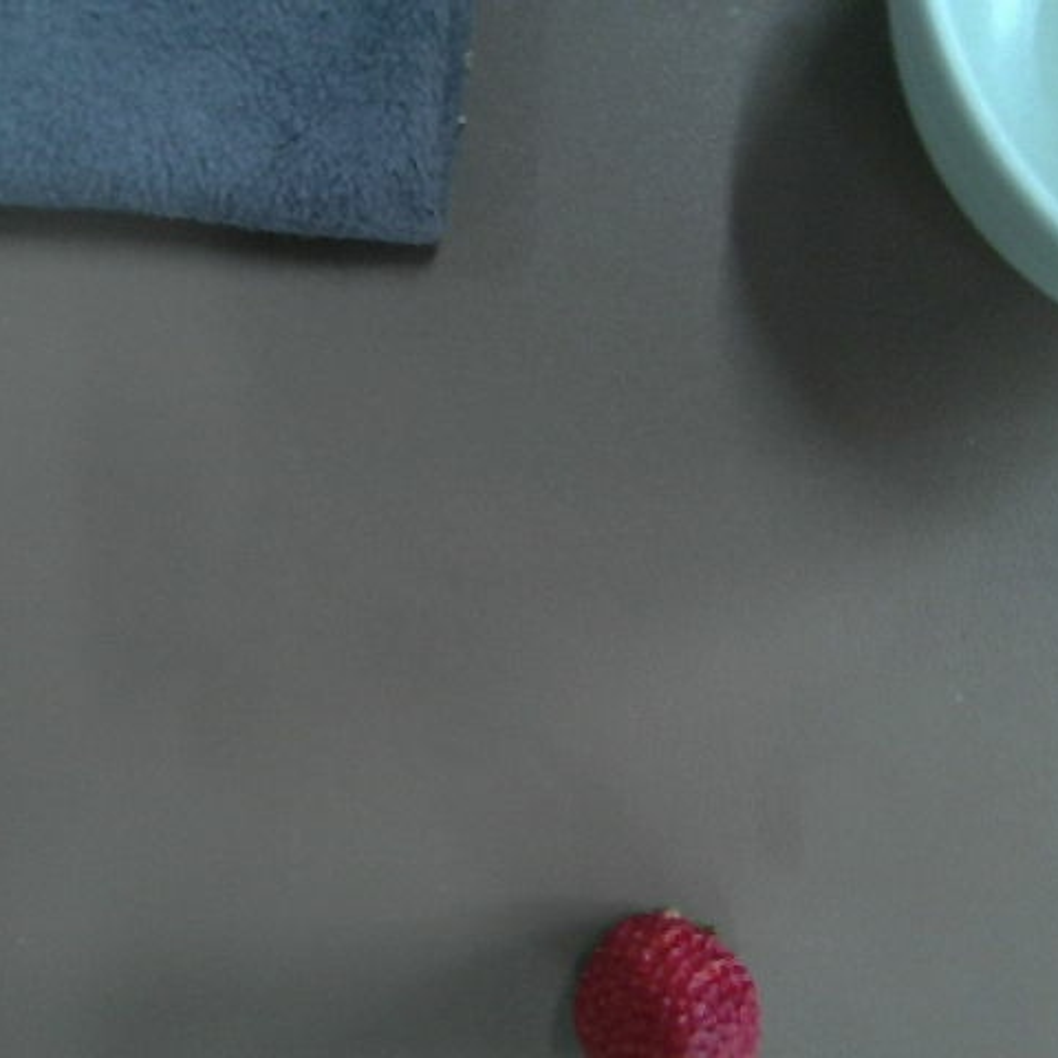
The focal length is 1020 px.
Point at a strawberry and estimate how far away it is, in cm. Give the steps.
Pixel: (666, 992)
Opposite edges: (578, 984), (752, 984)
Span in pixels = 752 - 578 = 174 px
Actual span ≈ 3.0 cm
Depth = focal length · actual span / span in pixels = 1020 · 3.0 / 174 = 17.6 cm
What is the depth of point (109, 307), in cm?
19.5
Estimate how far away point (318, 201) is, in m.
0.180
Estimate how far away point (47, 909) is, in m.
0.198
